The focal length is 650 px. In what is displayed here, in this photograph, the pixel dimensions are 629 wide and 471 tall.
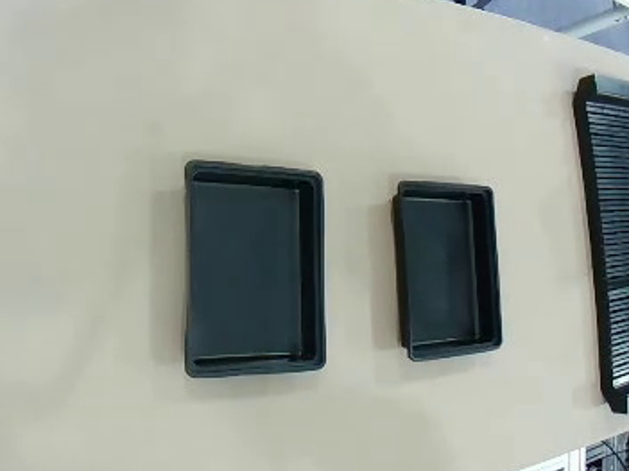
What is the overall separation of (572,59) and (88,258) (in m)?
0.727

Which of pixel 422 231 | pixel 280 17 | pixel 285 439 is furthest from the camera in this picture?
pixel 422 231

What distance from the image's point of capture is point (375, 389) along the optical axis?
66.4 cm

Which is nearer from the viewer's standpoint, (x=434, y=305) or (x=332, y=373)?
(x=332, y=373)

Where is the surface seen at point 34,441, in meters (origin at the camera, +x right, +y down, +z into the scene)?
(-0.240, 0.172, 0.495)

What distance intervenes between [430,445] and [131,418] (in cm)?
34.1

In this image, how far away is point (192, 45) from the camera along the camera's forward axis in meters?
0.600

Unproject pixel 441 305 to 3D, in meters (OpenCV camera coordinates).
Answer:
(0.144, 0.078, 0.715)

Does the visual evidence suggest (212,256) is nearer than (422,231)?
Yes

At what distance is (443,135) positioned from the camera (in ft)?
2.429

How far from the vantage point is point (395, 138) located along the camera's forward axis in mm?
706

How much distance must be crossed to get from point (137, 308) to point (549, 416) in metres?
0.553

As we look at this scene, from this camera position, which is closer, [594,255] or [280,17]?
[280,17]

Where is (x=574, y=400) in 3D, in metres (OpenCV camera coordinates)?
(0.358, 0.221, 0.817)

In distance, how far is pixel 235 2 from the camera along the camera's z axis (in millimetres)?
626

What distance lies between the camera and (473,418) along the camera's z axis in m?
0.726

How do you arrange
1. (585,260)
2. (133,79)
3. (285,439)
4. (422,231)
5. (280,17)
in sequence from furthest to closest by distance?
1. (585,260)
2. (422,231)
3. (280,17)
4. (285,439)
5. (133,79)

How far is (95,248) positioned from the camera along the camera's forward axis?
0.540 m

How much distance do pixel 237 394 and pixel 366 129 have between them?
309 mm

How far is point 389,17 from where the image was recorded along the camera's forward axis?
720 millimetres

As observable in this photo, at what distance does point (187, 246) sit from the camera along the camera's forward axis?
57.9 cm

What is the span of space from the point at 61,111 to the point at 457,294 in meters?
0.469

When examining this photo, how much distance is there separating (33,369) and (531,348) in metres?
0.589
